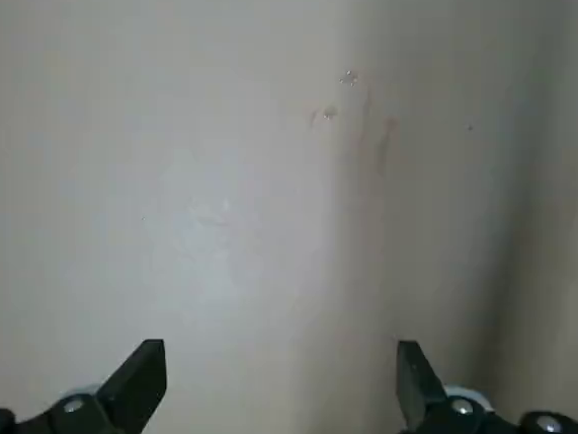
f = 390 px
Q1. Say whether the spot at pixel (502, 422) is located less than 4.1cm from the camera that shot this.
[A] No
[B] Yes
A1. A

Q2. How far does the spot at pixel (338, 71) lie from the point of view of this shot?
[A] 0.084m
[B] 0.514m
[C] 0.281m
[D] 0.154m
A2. B

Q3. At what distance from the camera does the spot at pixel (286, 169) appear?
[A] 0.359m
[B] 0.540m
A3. B

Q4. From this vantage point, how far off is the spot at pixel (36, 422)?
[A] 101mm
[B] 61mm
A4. A

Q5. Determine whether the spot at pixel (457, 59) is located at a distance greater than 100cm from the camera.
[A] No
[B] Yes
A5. A

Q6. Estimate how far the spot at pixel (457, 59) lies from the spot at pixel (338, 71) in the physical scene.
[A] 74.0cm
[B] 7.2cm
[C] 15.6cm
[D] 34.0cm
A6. C

